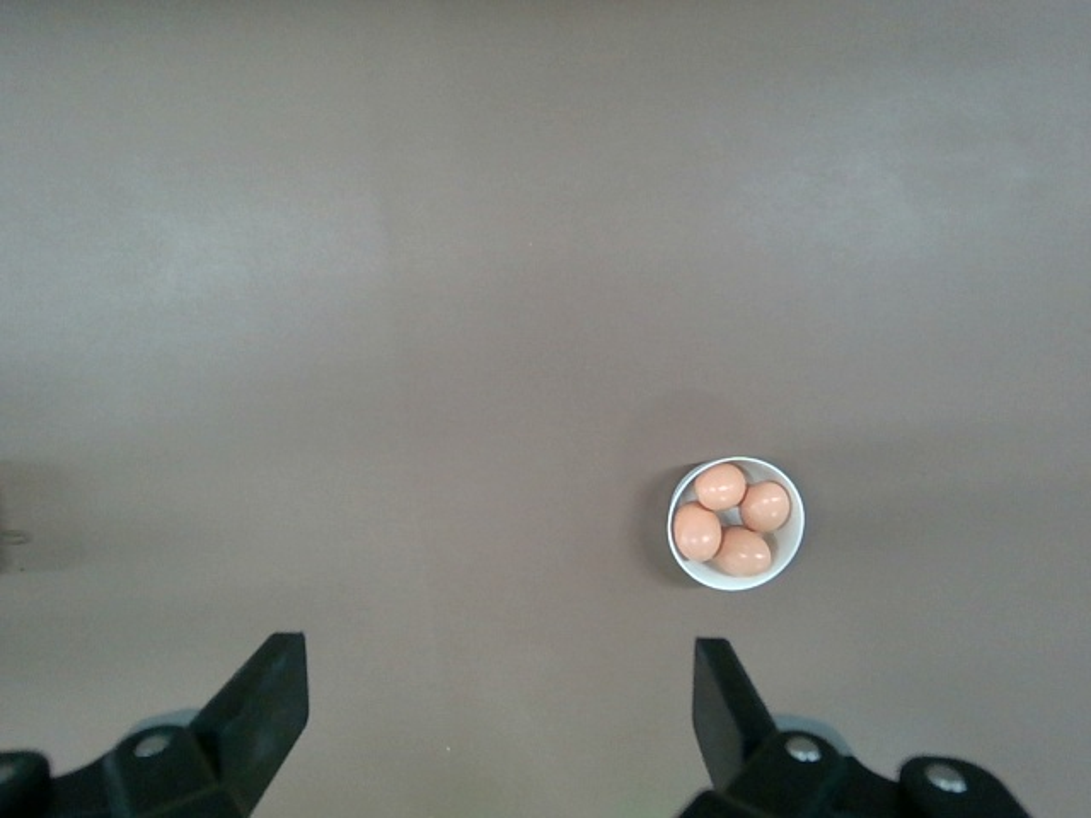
<question>Assuming x increases rightward, does the tan-orange egg @ (x=744, y=554) have a smaller x-coordinate than the image's centre pixel?</question>
<answer>no</answer>
<question>To hide the tan-orange egg @ (x=744, y=554), which half of the photo should you cover, the right or left?</question>
<answer>right</answer>
